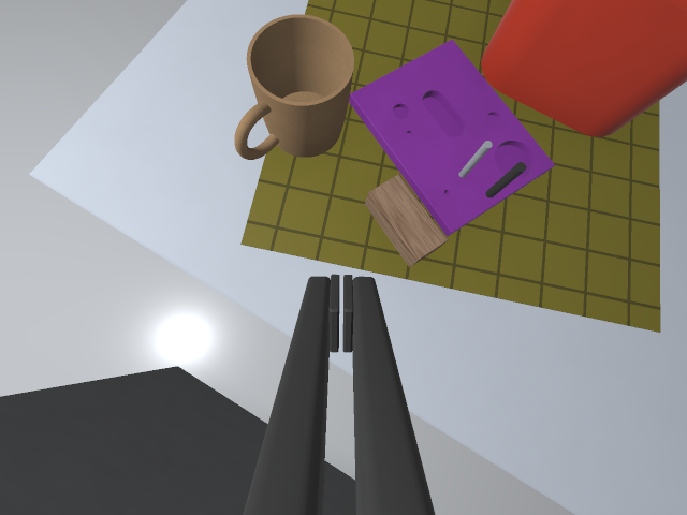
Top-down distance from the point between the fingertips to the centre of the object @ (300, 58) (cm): 20.0
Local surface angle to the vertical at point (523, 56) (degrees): 0
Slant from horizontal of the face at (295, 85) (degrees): 84
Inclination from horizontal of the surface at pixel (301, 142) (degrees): 86
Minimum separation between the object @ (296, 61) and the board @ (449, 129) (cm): 1.3
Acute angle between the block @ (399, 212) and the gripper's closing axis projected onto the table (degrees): 56
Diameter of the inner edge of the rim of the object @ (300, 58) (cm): 7.6
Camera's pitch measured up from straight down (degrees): 13
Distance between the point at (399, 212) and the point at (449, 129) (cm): 12.0
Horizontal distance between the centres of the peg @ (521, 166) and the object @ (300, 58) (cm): 19.1
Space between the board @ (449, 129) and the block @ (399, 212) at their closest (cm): 1.5
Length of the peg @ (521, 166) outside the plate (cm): 5.5
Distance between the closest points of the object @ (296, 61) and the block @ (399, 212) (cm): 6.2
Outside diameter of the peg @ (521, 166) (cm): 0.8
